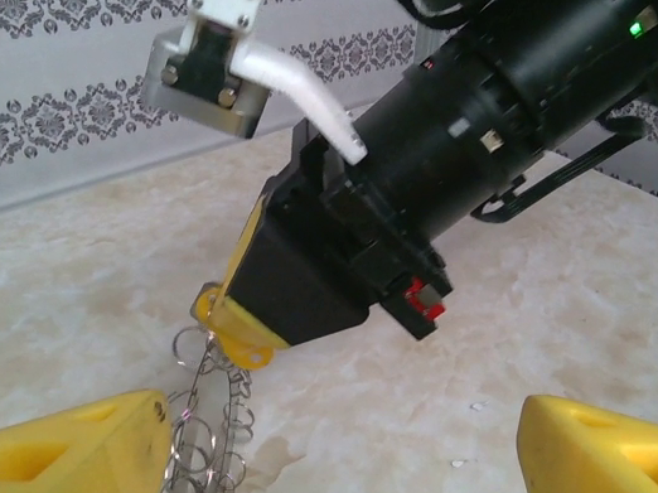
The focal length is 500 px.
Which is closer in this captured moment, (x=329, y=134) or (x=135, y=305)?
(x=329, y=134)

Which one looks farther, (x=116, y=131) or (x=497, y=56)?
(x=116, y=131)

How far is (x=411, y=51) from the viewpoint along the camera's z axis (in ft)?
2.963

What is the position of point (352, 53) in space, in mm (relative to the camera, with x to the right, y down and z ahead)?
(39, -321, 817)

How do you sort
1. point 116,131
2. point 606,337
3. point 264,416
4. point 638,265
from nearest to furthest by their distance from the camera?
1. point 264,416
2. point 606,337
3. point 638,265
4. point 116,131

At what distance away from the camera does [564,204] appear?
606 millimetres

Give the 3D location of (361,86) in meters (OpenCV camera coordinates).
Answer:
(0.057, -0.282, 0.866)

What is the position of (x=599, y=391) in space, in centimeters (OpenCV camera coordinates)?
(21.5, 11.5, 38.9)

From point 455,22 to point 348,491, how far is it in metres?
0.287

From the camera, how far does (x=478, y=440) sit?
1.163ft

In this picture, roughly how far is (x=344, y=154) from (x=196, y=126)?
0.582 m

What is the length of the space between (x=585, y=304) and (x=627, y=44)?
14.51 inches

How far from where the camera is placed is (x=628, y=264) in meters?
0.517

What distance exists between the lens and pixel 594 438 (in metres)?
0.072

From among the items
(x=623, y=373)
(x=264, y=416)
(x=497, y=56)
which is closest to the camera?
(x=497, y=56)

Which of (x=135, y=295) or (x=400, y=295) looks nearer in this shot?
(x=400, y=295)

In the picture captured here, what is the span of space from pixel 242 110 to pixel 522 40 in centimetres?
9.4

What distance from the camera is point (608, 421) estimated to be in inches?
3.06

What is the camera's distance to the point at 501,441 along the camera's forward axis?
354 millimetres

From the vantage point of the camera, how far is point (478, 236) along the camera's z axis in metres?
0.548

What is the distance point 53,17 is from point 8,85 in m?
0.089

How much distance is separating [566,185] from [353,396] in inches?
17.14

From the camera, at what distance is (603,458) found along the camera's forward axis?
6.7 cm
